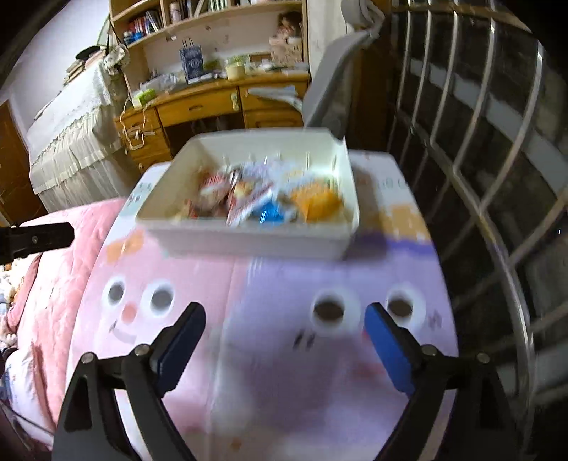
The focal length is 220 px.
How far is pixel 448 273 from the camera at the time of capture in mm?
378

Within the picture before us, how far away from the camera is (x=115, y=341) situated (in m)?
0.243

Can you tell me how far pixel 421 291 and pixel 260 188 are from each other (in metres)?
0.284

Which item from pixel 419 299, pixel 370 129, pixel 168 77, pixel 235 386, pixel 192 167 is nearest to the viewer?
pixel 235 386

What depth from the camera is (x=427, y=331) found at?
23.1cm

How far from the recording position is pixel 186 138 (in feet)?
4.097

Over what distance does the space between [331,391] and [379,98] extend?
2.854ft

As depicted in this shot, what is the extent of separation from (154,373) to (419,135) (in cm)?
65.6

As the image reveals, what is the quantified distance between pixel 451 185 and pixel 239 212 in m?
0.429

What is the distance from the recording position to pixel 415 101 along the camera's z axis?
0.425 meters

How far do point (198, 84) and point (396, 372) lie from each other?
1.353m

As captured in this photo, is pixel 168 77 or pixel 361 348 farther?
pixel 168 77

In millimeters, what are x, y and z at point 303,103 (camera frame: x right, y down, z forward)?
(79, -593, 774)

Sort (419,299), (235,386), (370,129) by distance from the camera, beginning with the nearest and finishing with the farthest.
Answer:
(235,386)
(419,299)
(370,129)

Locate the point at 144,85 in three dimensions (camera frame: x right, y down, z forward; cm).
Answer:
(-90.8, -103.0, 89.4)

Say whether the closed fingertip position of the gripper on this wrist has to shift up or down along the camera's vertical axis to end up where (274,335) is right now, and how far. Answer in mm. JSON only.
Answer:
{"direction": "down", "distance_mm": 76}

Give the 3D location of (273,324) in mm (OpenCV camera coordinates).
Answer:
(-14, 100, 260)

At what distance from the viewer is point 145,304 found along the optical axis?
281 mm

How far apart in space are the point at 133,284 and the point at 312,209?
12.40 inches

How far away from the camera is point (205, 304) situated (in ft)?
0.916

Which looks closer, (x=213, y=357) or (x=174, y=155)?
(x=213, y=357)

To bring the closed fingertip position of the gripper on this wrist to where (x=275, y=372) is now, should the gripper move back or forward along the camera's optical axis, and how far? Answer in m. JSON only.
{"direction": "forward", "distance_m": 0.095}

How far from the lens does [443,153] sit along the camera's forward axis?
373 mm

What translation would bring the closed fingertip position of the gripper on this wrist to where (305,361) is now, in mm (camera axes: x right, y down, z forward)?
(23, 102, 101)

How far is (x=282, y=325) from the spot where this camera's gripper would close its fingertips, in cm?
14.5

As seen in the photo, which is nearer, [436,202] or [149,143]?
[436,202]

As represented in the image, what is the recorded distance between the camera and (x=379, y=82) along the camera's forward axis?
1.845ft
